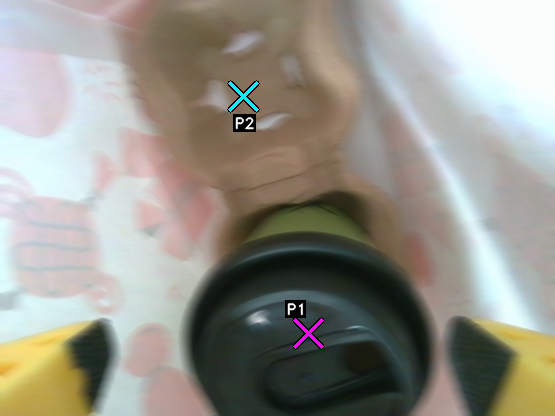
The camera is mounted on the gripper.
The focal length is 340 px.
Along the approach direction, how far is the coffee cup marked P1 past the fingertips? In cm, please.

1.1 cm

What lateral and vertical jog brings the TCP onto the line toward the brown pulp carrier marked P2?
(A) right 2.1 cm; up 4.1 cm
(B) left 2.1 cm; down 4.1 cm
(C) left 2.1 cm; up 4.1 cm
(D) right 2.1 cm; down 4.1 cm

(C)

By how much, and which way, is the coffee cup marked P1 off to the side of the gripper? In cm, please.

Right 0.9 cm

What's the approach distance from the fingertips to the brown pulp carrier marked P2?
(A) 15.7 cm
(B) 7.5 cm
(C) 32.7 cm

(A)

